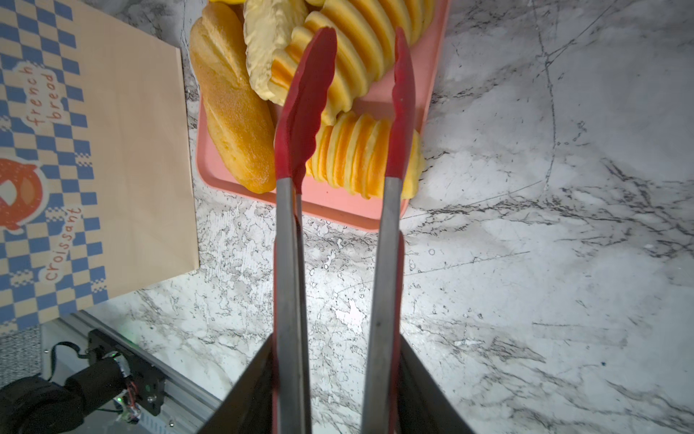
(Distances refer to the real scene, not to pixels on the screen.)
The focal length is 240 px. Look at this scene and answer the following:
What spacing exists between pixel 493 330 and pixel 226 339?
0.322 metres

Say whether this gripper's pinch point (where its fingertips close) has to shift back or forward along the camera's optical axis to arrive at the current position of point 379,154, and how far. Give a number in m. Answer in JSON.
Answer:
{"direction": "forward", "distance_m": 0.099}

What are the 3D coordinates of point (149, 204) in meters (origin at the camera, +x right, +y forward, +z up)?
(-0.213, 0.276, 0.004)

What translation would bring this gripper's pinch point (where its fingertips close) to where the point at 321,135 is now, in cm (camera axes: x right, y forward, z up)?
(-1.3, 11.6, 11.0)

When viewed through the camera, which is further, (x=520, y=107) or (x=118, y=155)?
(x=118, y=155)

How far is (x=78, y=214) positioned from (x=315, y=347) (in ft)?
0.878

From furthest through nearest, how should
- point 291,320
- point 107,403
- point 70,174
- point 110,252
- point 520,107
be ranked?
point 107,403, point 110,252, point 70,174, point 520,107, point 291,320

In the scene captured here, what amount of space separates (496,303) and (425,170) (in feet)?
0.411

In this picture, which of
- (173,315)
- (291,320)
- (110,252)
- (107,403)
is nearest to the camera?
(291,320)

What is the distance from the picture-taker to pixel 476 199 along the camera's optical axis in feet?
0.695

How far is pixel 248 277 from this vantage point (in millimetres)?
312

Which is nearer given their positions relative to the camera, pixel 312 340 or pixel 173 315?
pixel 312 340

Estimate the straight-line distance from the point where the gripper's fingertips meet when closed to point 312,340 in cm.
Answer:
21.4

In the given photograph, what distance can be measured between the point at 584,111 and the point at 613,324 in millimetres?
152

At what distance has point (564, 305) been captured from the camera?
0.638 feet

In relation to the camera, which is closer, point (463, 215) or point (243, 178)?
point (463, 215)

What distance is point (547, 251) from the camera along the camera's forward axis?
19.6cm

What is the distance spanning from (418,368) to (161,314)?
44.6 cm

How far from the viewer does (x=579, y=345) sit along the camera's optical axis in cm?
19.3

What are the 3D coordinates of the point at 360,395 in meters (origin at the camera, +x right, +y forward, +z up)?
(0.026, 0.266, -0.192)

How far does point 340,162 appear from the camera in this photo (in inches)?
8.19

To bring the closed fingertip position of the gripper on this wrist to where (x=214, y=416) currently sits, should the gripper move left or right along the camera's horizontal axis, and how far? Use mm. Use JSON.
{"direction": "left", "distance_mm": 29}

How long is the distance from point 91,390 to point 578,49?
0.689m

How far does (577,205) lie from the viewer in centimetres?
18.7

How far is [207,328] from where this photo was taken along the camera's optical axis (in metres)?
0.347

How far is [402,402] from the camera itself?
76 mm

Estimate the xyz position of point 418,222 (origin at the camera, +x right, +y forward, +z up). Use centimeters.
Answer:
(7.8, 23.1, -1.2)
